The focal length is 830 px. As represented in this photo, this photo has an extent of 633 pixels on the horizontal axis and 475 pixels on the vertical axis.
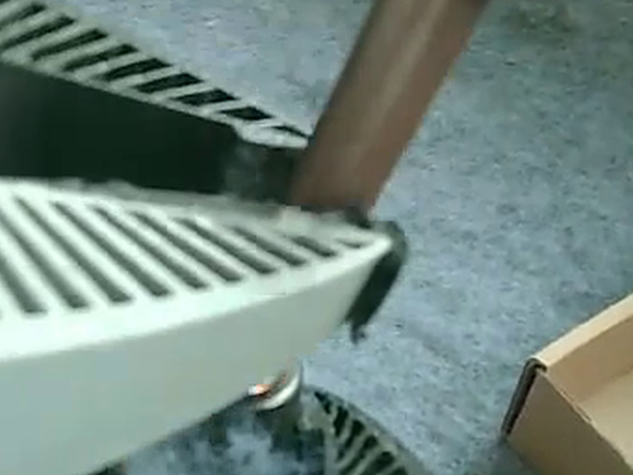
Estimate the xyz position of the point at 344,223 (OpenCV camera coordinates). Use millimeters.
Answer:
(3, -1, 88)

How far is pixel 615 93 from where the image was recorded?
0.408 meters

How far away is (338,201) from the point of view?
89 millimetres

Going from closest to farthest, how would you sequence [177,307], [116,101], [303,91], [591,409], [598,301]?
1. [177,307]
2. [116,101]
3. [591,409]
4. [598,301]
5. [303,91]

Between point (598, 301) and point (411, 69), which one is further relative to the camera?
point (598, 301)

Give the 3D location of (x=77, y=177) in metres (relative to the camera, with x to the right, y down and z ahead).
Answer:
(-0.028, -0.007, 0.096)

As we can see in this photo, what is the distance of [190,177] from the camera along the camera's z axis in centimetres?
9.8

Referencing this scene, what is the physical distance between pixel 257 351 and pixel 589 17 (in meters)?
0.431

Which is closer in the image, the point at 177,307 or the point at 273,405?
the point at 177,307

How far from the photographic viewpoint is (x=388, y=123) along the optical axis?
0.084 meters

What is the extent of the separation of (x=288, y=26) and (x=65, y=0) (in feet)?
0.389

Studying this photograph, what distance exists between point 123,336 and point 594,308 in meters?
0.272

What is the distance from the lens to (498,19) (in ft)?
1.477

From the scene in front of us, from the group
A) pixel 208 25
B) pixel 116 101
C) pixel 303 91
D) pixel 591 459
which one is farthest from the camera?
pixel 208 25

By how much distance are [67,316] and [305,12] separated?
40.3 cm

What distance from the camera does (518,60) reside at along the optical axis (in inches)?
16.70

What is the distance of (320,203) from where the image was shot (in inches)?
3.53

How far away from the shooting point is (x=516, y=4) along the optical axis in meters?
0.463

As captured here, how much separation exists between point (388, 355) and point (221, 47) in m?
0.200

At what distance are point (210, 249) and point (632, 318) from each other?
21.0 cm

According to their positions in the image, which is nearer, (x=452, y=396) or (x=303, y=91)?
(x=452, y=396)

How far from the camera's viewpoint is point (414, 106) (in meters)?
0.083

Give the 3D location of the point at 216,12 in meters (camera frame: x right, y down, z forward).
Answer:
(-0.053, -0.119, 0.439)
